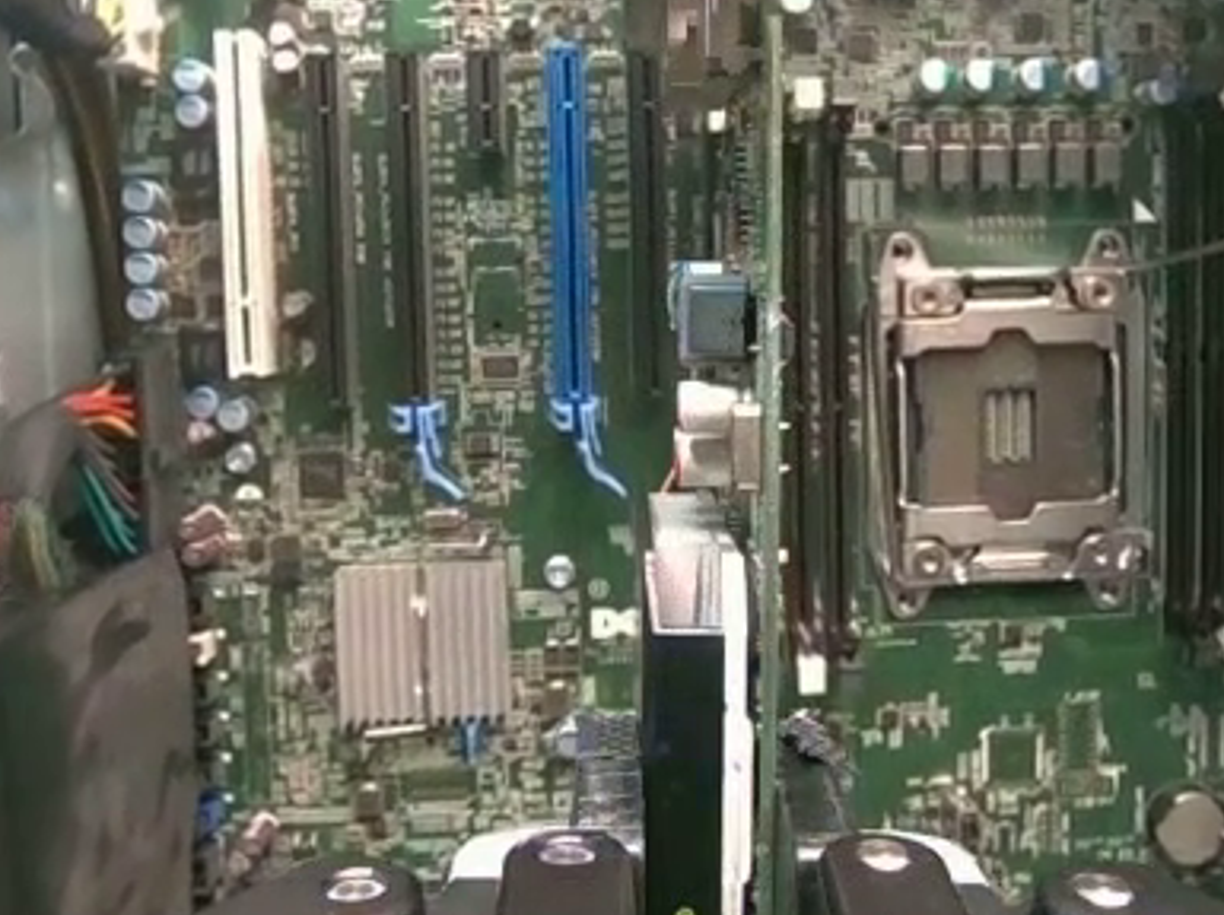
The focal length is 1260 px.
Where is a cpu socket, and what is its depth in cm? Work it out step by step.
Position in the image: (1009, 370)
Endpoints: (1004, 269), (1011, 583)
Size in pixels = sqrt((1011 - 1004)^2 + (583 - 269)^2) = 314 px
Physical size: about 8.4 cm
Depth = focal length * physical size / size in pixels = 1260 * 8.4 / 314 = 33.7 cm
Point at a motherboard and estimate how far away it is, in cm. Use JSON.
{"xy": [465, 281], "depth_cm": 32.8}
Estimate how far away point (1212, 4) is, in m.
0.331
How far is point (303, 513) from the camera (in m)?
0.328
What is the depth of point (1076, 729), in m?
0.344
